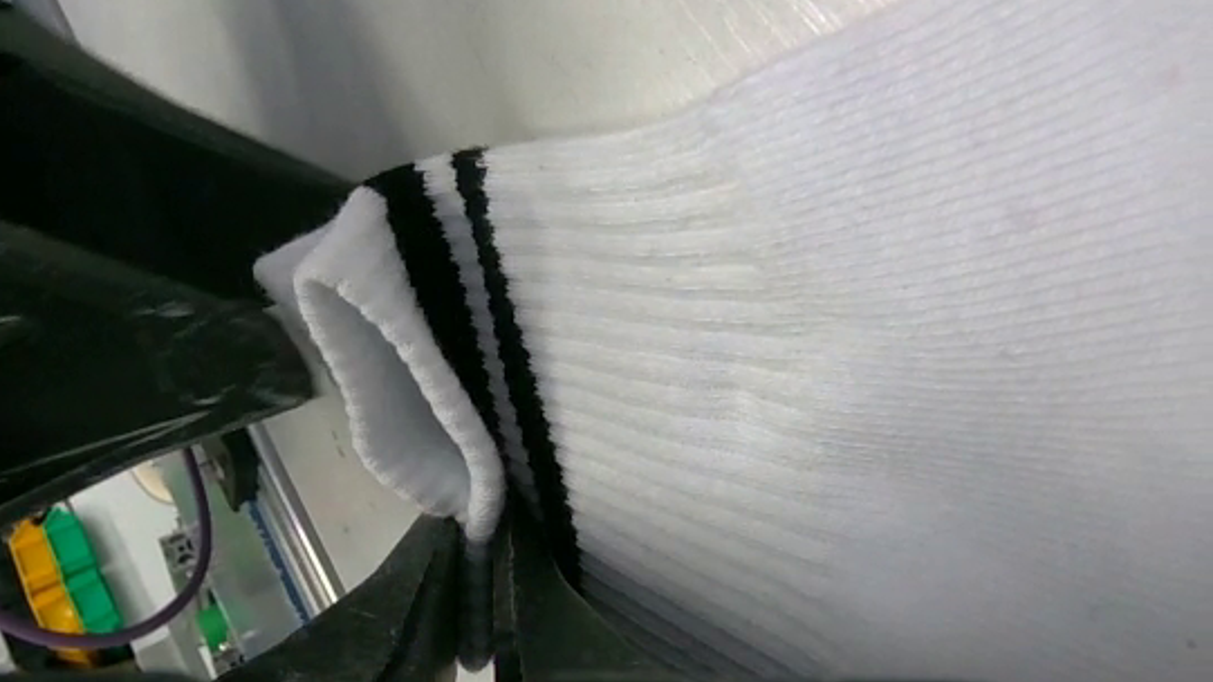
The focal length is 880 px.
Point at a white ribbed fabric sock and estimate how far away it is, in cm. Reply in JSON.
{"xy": [832, 355], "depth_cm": 7.9}
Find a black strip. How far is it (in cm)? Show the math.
Position in the image: (422, 245)
Opposite edges: (392, 171), (499, 430)
Span in pixels = sqrt((499 - 392)^2 + (430 - 171)^2) = 280 px
True span: about 4.1 cm
Distance from the camera = focal length * true span / span in pixels = 880 * 4.1 / 280 = 12.9 cm
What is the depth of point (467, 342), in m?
0.131
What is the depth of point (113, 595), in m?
2.274
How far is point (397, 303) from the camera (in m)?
0.120
